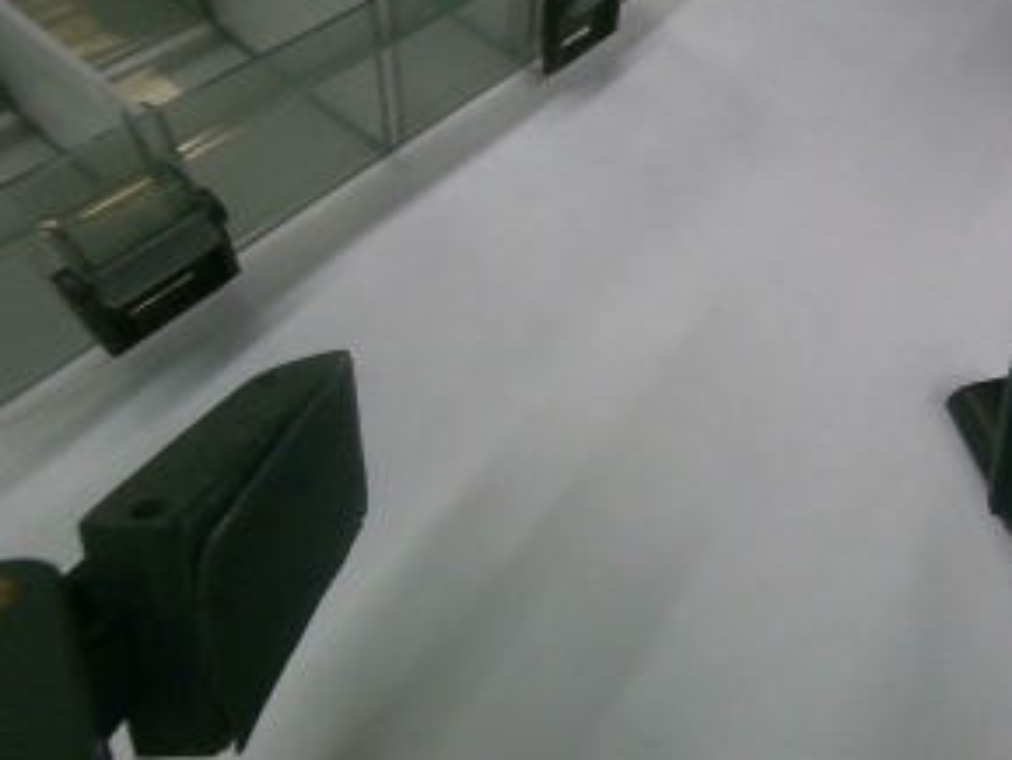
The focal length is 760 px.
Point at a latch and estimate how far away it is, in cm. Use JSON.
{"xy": [145, 246], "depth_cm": 12.1}
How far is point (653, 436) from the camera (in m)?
0.151
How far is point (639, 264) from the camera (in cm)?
17.3
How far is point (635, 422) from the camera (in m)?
0.152
